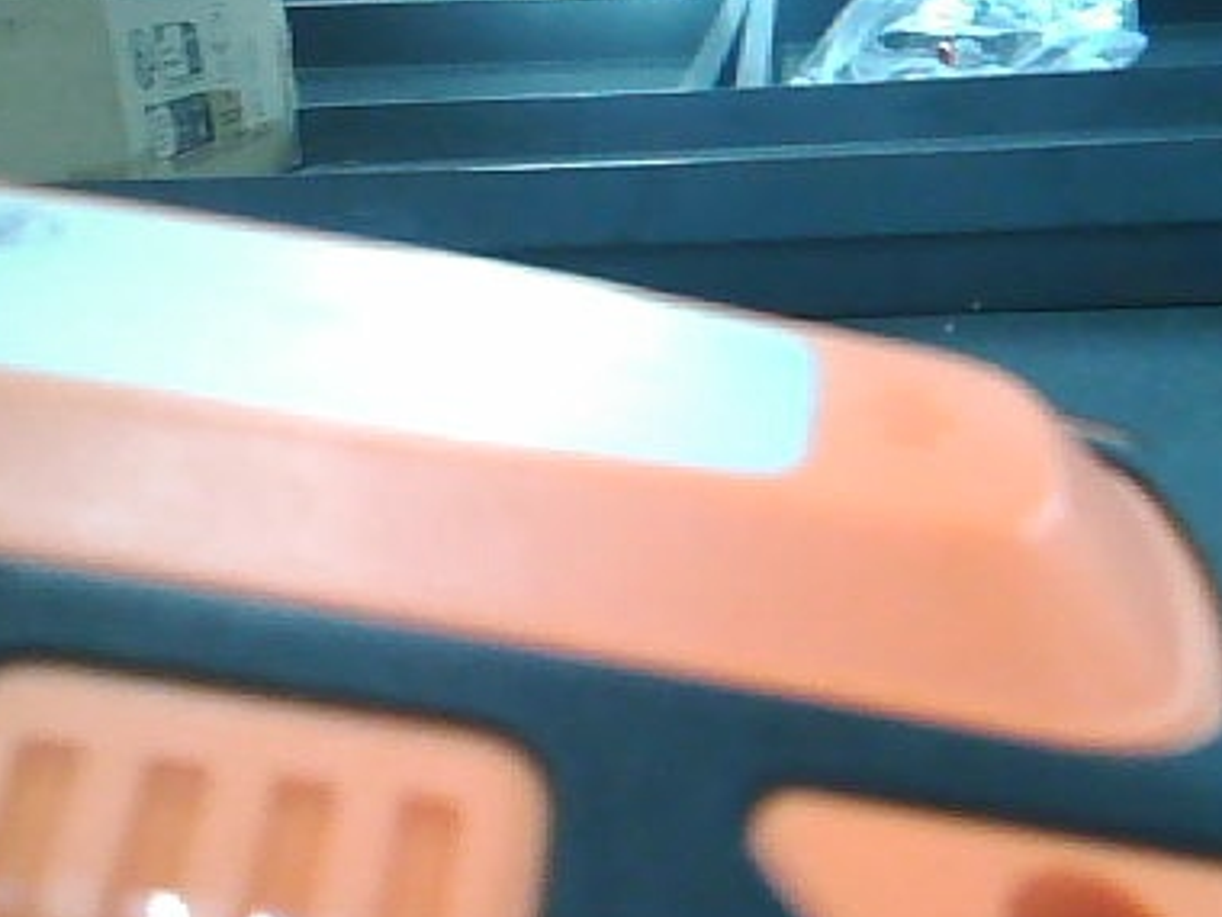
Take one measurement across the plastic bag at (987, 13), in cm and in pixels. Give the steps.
Physical size ~ 26.9 cm
Edge pixels: (837, 21), (1136, 6)
Apparent size = sqrt((1136 - 837)**2 + (21 - 6)**2) = 299 px
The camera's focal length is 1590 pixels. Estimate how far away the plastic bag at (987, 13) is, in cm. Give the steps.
Depth = focal length * physical size / apparent size = 1590 * 26.9 / 299 = 143.0 cm
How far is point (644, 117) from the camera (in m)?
0.973
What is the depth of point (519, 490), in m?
0.071
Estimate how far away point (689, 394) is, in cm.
8.2
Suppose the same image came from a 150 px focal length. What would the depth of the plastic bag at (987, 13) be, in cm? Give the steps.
Depth = focal length * physical size / apparent size = 150 * 26.9 / 299 = 13.5 cm
